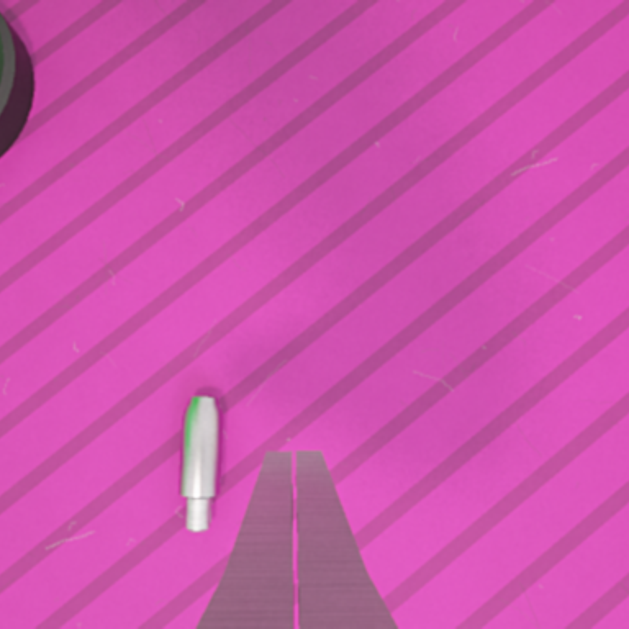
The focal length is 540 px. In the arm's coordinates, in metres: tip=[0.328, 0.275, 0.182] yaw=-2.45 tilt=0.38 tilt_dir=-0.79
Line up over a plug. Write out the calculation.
Plug: at (200, 459)
Spot straight below the gripper: (301, 426)
Gap right in the picture ~ -0.038 m
Gap up in the picture ~ -0.010 m
Picture right, in the arm's axes = (cos(yaw), sin(yaw)) = (cos(-2.45), sin(-2.45)) = (-0.770, -0.638)
Picture up, in the arm's axes = (-sin(yaw), cos(yaw)) = (0.638, -0.770)
Move = gap right * picture right + gap up * picture up = -0.038 * (-0.770, -0.638) + (-0.010) * (0.638, -0.770) = (0.023, 0.032) m
Goal = tip + move = (0.328, 0.275) + (0.023, 0.032) = (0.351, 0.307) m
Distance to move = sqrt(0.023**2 + 0.032**2) = 0.039 m
Lined up before the move (within 0.02 m)? 0.039 >= 0.02, so no
